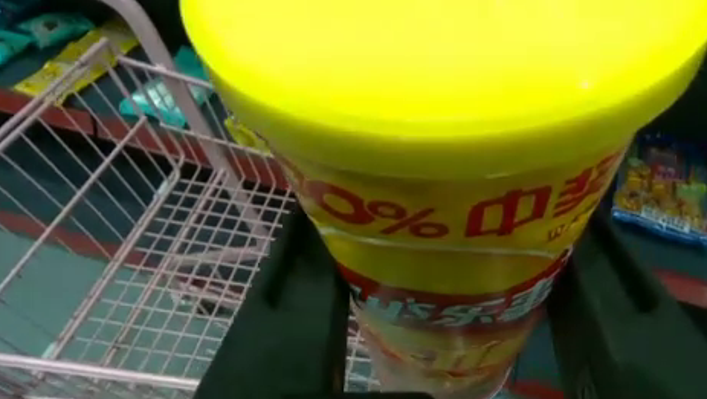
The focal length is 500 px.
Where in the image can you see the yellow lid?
[458,95]

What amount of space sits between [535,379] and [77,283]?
1.162 meters

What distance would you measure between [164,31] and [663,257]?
1062 mm

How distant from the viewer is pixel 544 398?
1028 millimetres

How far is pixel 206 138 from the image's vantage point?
2.364 feet

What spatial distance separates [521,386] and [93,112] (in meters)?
0.986

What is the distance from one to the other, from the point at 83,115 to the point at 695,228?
1.068 meters

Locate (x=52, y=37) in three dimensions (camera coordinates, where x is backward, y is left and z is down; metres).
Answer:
(-1.082, 0.619, -0.337)

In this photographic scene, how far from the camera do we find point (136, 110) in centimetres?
90.3

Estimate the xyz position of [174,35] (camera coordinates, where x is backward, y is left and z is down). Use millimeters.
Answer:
(-1097, 380, -351)

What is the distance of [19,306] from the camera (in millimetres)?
1297

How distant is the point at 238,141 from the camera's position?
33.42 inches

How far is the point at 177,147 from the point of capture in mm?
869

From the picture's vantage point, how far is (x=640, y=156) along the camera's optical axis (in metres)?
0.817

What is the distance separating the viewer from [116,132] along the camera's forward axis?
0.918m
